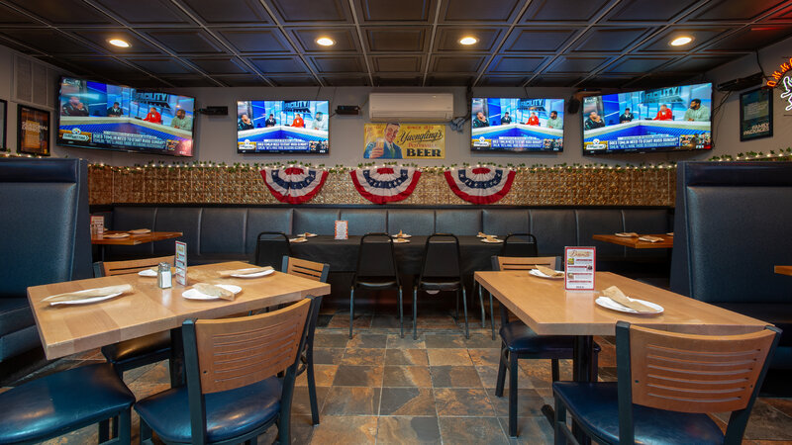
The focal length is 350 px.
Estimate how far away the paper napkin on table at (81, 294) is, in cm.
137.6
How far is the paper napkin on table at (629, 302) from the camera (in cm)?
135.7
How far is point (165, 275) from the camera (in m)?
1.608
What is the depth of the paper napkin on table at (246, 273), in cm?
192.4
